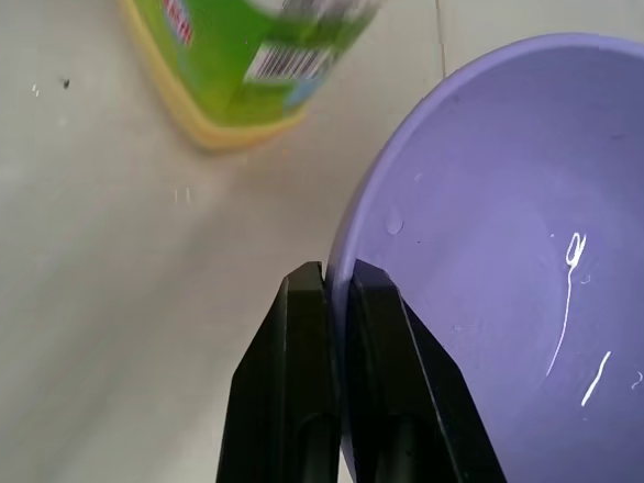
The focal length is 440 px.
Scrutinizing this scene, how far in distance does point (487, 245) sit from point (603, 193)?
4.2cm

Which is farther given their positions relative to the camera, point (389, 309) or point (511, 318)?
point (511, 318)

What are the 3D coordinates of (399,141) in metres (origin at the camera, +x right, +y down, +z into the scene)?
(0.015, -0.020, 0.085)

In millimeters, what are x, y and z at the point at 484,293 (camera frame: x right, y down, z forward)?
(51, 17, 139)

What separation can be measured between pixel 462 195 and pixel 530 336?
0.056 metres

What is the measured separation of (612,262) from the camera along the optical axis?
0.148 metres

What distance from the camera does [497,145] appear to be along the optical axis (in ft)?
0.407

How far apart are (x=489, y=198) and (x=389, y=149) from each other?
61 millimetres

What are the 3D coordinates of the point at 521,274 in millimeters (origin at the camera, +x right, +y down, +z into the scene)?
(65, 11, 142)

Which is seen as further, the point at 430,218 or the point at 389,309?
the point at 430,218

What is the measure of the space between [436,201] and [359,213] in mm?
49

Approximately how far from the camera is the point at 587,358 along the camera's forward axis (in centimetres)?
15.0

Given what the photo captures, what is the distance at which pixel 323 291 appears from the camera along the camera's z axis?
7.7cm

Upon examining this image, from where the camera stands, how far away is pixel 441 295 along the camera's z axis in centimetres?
13.2

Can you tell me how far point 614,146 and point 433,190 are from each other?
0.058 m

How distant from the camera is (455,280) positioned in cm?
13.4

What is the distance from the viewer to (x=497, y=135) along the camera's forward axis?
4.78 inches

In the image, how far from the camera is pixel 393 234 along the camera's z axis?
12.0cm

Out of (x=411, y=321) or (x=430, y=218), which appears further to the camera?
(x=430, y=218)

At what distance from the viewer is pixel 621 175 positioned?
0.136m
